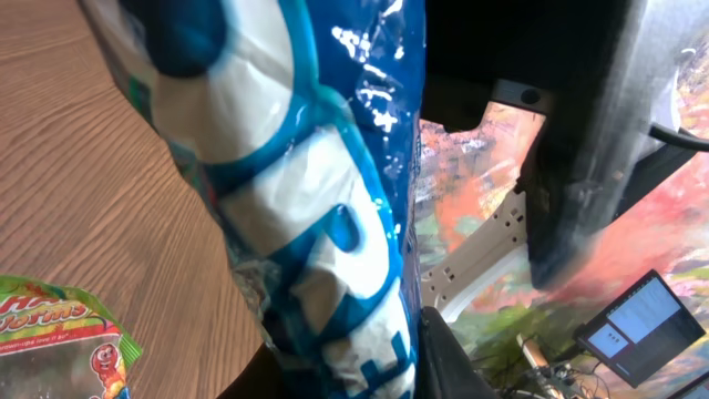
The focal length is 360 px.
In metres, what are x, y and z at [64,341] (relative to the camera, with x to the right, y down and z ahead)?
(-0.207, 0.101, 0.254)

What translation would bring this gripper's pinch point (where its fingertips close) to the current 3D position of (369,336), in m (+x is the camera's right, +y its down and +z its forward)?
(0.003, -0.011, -0.036)

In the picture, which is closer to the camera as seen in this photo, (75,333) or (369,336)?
(369,336)

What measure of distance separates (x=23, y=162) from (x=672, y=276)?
77.18 inches

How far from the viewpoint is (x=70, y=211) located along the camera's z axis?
0.39m

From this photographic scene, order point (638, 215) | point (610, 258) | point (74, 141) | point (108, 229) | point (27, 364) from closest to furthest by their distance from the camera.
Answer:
point (27, 364)
point (108, 229)
point (74, 141)
point (638, 215)
point (610, 258)

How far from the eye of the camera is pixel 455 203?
109.9 centimetres

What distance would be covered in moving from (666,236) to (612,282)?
0.813 feet

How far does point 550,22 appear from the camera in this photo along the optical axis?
10.7cm

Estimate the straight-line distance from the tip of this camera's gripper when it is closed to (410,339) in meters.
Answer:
0.03

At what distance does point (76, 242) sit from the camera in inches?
14.66

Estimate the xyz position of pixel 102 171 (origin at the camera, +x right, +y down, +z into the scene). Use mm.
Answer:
(-327, -38, 460)

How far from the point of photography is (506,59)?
119mm

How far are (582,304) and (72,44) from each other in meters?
1.77

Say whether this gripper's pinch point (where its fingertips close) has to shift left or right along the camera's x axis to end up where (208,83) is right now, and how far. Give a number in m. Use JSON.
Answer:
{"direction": "left", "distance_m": 0.017}

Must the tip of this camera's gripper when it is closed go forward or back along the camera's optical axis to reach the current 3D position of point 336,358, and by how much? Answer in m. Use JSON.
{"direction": "back", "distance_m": 0.036}

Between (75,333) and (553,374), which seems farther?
(553,374)

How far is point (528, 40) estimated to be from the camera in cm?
11.3

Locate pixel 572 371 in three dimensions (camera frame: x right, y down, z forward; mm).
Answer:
(898, 711, 1478)

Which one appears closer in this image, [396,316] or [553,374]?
[396,316]

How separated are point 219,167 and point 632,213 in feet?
4.99

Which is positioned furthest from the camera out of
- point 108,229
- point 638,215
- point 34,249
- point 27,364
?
point 638,215

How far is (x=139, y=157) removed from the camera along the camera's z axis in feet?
1.73

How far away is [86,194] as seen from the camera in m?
0.42

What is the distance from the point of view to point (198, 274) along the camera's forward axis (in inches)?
18.21

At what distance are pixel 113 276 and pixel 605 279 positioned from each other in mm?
1603

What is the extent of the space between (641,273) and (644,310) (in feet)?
0.57
